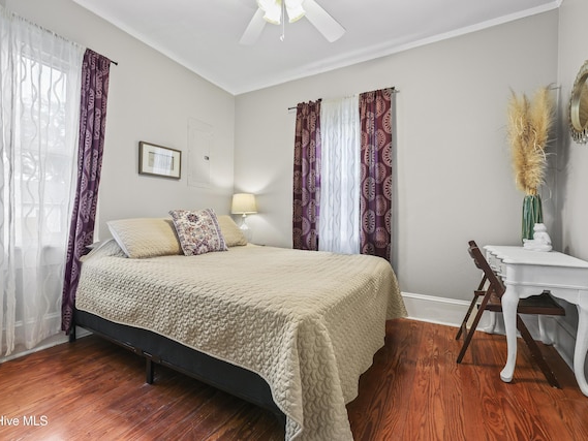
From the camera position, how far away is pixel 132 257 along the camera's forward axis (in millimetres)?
2066

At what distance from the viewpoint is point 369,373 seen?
5.94ft

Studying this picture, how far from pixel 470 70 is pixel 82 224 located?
3573 mm

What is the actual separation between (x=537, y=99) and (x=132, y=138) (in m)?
3.36

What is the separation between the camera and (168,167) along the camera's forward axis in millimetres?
2989

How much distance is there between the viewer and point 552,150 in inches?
92.7

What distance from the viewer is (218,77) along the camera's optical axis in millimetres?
3535

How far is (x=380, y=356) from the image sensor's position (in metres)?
2.04

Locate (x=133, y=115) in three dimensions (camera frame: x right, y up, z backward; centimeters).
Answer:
(-154, 101, -265)

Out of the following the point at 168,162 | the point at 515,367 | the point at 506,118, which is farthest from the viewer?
the point at 168,162

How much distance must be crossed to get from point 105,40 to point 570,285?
381 cm

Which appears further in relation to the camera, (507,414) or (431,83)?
(431,83)

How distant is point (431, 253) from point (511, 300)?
3.56 ft

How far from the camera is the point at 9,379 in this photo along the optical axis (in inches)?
64.0

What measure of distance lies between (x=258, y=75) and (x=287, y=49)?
2.24 ft

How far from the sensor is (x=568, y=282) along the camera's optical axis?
1644 millimetres

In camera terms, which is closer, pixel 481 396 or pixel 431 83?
pixel 481 396

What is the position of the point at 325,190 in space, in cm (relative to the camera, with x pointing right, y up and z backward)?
(34, 34, -324)

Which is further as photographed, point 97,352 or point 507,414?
point 97,352

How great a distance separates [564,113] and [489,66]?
72 cm

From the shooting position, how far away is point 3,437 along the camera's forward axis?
3.95ft

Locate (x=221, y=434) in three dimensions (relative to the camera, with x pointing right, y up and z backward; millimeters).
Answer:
(-329, -964, -1266)

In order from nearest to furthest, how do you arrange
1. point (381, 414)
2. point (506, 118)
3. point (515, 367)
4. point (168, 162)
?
point (381, 414) → point (515, 367) → point (506, 118) → point (168, 162)
